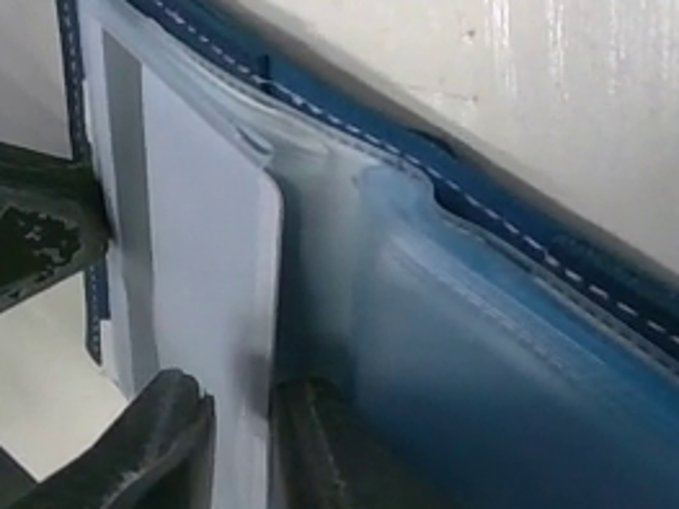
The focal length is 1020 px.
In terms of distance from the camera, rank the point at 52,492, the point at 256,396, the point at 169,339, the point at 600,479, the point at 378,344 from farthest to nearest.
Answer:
the point at 169,339, the point at 256,396, the point at 378,344, the point at 600,479, the point at 52,492

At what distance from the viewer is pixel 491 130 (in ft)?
0.369

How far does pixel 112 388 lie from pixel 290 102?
0.121 meters

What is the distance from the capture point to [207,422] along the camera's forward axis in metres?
0.122

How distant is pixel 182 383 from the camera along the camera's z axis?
0.133 metres

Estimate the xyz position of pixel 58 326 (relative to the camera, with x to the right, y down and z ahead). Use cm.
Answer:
(-7.0, 1.8, 24.7)

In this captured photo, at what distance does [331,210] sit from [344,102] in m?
0.014

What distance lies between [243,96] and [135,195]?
0.044 m

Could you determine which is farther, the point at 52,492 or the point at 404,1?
the point at 404,1

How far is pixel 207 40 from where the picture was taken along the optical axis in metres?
0.139

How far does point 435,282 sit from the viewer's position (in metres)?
0.119

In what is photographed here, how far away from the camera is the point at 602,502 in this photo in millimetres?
113

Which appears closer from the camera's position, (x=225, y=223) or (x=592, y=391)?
(x=592, y=391)

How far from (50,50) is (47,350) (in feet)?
0.329

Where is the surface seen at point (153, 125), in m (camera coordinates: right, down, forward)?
(-0.029, -0.020, 0.155)

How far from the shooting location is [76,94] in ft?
0.589

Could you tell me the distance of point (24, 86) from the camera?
202 millimetres

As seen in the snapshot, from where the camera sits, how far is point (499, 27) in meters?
0.106

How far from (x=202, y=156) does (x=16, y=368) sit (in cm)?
16.9

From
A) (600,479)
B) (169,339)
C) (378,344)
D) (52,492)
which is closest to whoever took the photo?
(52,492)

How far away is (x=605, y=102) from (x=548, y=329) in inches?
0.96

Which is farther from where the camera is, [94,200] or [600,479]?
[94,200]

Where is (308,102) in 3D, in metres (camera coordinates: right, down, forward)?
(-0.004, -0.019, 0.128)
